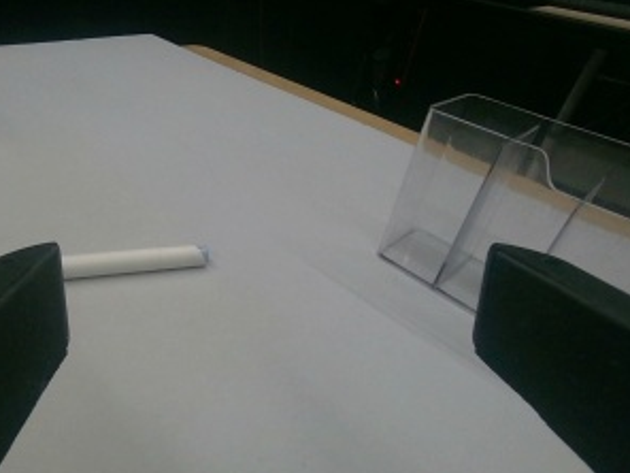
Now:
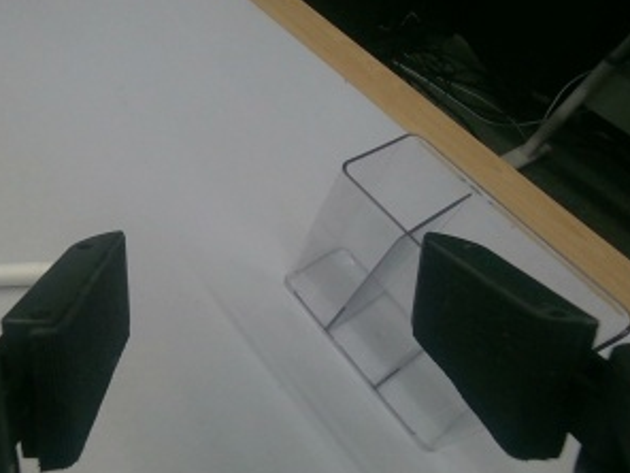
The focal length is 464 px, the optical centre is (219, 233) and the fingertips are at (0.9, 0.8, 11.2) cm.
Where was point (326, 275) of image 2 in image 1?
[413, 248]
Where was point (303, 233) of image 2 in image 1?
[380, 221]
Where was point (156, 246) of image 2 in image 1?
[250, 237]
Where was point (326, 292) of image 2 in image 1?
[420, 260]
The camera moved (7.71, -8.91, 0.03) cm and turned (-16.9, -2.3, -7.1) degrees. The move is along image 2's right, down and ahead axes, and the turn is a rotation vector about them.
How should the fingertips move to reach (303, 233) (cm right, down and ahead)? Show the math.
Match in image 1: (380, 221)
Lens distortion: small
Without the rotation = (380, 221) rotated by (16.9, 2.3, 7.1) degrees = (418, 101)
Parallax in y = 101 − 233 = -132 px
Pixels from centre = 101 − 233 = -132 px
Depth = (focal length × move down − pixels from centre × move ahead) / parallax = (464 × (-8.91) − (-132) × 0.03) / (-132) = (-4134.24 − (-3.96)) / (-132) = -4130.28 / (-132) = 31.3 cm
Right of the camera = (x − centre x) × depth / focal length = (303 − 219) × 31.3 / 464 = 5.7 cm
Down from the camera = (y − centre y) × depth / focal length = (233 − 233) × 31.3 / 464 = 0.0 cm
Offset = (right, down, depth) − fingertips = (5.7, 0.0, 31.3) − (0.9, 0.8, 11.2) = (4.8, -0.8, 20.1) cm
Between the fingers? no
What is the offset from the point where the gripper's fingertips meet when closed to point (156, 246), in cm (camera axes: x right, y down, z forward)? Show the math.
Match in image 1: (250, 237)
Lens distortion: small
Without the rotation = (250, 237) rotated by (16.9, 2.3, 7.1) degrees = (279, 102)
Parallax in y = 102 − 246 = -144 px
Pixels from centre = 102 − 233 = -131 px
Depth = (focal length × move down − pixels from centre × move ahead) / parallax = (464 × (-8.91) − (-131) × 0.03) / (-144) = (-4134.24 − (-3.93)) / (-144) = -4130.31 / (-144) = 28.7 cm
Right of the camera = (x − centre x) × depth / focal length = (156 − 219) × 28.7 / 464 = -3.9 cm
Down from the camera = (y − centre y) × depth / focal length = (246 − 233) × 28.7 / 464 = 0.8 cm
Offset = (right, down, depth) − fingertips = (-3.9, 0.8, 28.7) − (0.9, 0.8, 11.2) = (-4.8, 0.0, 17.5) cm
Between the fingers? no
